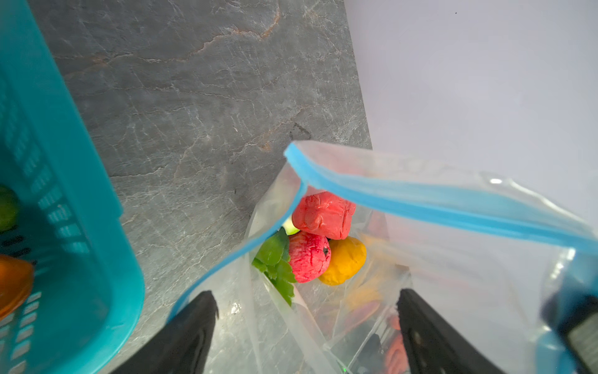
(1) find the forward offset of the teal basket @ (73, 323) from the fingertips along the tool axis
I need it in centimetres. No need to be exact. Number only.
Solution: 1
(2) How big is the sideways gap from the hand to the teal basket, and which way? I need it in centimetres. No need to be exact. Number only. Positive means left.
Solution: +12
